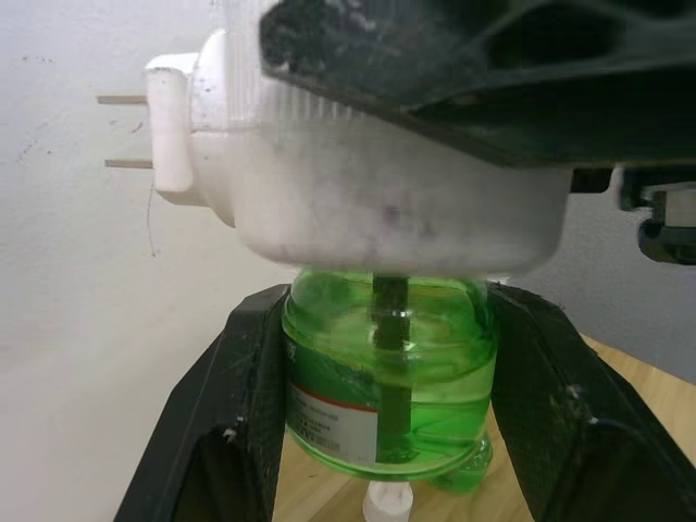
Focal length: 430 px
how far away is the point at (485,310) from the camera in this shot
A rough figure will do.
7 cm

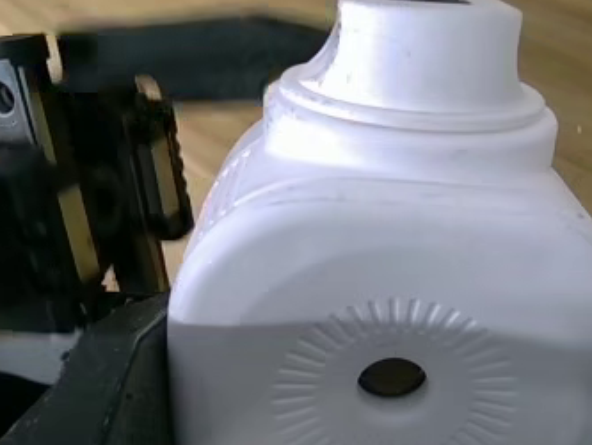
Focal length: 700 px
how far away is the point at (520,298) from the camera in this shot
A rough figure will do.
8 cm

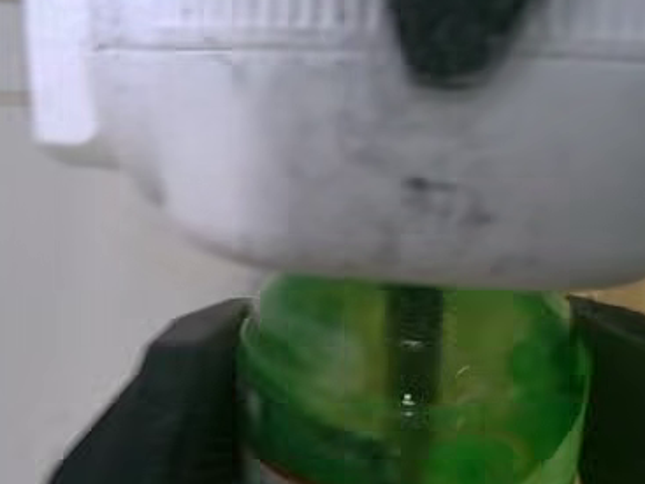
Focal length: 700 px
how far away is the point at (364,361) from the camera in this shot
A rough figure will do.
7 cm

